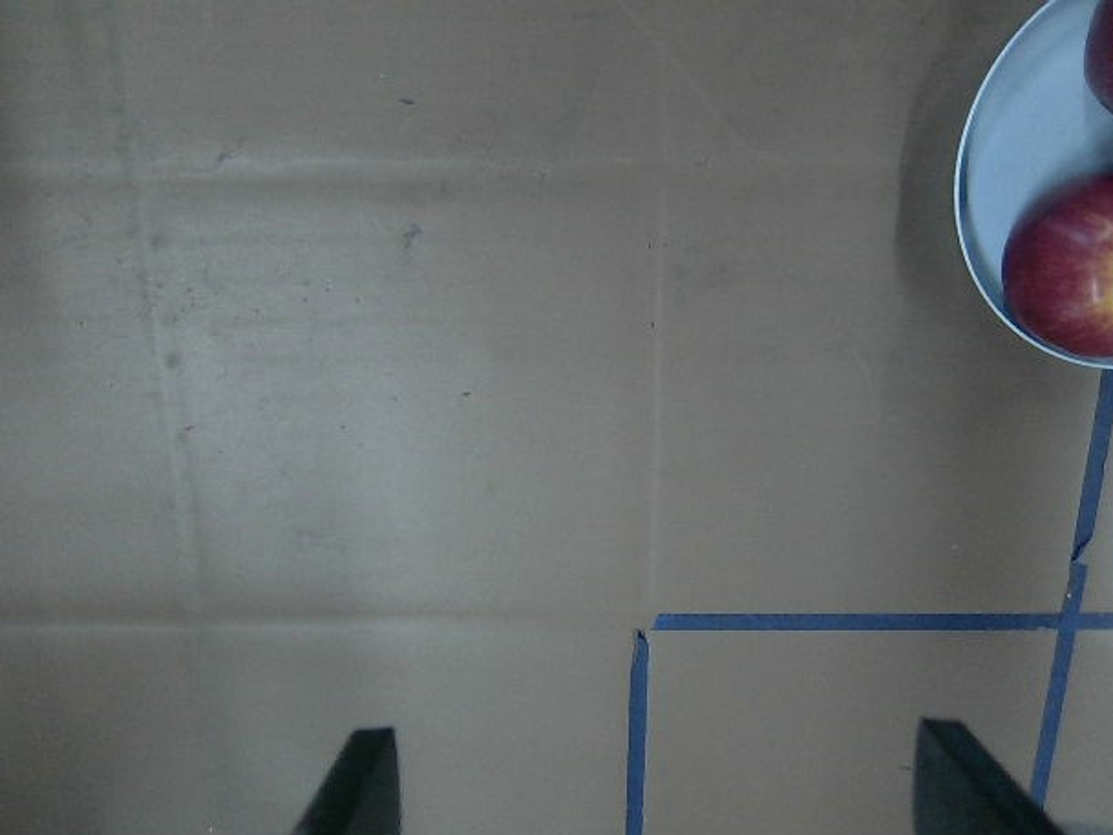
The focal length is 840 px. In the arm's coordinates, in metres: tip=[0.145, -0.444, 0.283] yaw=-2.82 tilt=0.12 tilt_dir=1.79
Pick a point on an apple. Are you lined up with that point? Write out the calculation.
Apple: at (1086, 256)
Spot straight below the gripper: (619, 438)
Error right in the picture: about 0.192 m
Error up in the picture: about 0.089 m
Picture right, in the arm's axes = (cos(yaw), sin(yaw)) = (cos(-2.82), sin(-2.82)) = (-0.949, -0.316)
Picture up, in the arm's axes = (-sin(yaw), cos(yaw)) = (0.316, -0.949)
Move = error right * picture right + error up * picture up = 0.192 * (-0.949, -0.316) + 0.089 * (0.316, -0.949) = (-0.154, -0.145) m
Goal = tip + move = (0.145, -0.444) + (-0.154, -0.145) = (-0.009, -0.589) m
Length of the move = sqrt((-0.154)^2 + (-0.145)^2) = 0.212 m
Lined up (within 0.02 m)? 0.212 >= 0.02, so no
